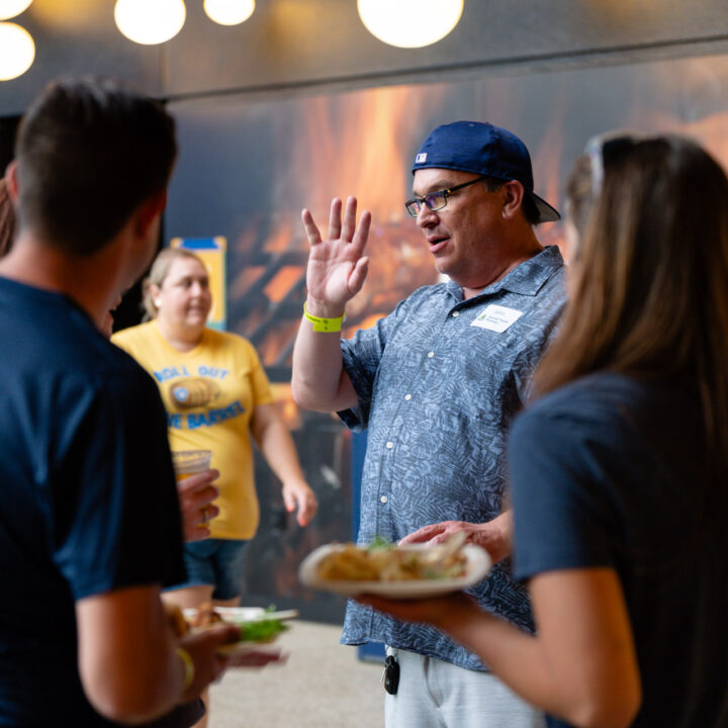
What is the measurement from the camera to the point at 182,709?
1.40 meters

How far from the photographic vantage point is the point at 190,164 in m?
6.00

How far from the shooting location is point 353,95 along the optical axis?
5.50m

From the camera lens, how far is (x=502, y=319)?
2203mm

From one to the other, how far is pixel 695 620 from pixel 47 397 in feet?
2.56

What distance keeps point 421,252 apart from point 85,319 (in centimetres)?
421

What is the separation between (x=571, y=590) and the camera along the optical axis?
1051 mm

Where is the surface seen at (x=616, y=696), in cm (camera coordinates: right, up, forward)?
(27, -36, 106)

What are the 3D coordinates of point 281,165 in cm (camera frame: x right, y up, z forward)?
(-49, 117, 573)

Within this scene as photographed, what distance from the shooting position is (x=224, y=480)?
3756 millimetres

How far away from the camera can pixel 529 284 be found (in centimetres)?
225

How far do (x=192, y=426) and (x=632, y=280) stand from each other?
286cm

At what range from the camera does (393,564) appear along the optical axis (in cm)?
130

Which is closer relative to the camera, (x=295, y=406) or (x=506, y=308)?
(x=506, y=308)

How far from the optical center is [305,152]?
18.6ft

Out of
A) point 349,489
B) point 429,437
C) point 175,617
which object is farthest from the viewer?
point 349,489

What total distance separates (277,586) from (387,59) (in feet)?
10.1

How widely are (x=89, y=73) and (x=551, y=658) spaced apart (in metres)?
5.81

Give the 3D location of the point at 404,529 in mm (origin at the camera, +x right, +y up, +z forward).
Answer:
(91, -365, 2143)

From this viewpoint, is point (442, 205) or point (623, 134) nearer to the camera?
point (623, 134)

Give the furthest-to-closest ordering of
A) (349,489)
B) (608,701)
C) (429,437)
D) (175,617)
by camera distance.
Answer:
(349,489), (429,437), (175,617), (608,701)

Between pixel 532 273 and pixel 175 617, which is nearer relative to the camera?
pixel 175 617

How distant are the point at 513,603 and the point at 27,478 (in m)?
1.25
